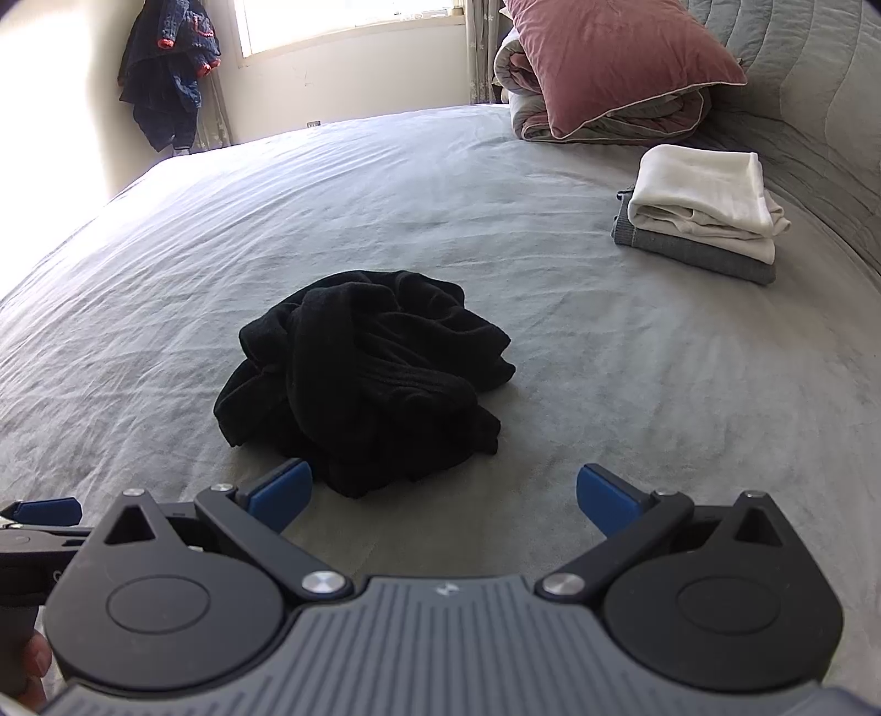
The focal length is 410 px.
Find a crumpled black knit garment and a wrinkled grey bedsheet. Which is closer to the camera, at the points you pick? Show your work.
Crumpled black knit garment: at (363, 379), depth ≈ 20.9 cm
Wrinkled grey bedsheet: at (605, 352), depth ≈ 29.5 cm
Compare the depths: 20.9 < 29.5
Answer: crumpled black knit garment
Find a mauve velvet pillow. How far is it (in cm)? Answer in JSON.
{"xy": [612, 60], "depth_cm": 52.6}
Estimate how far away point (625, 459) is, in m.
0.222
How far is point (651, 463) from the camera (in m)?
0.218
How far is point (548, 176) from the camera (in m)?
0.592
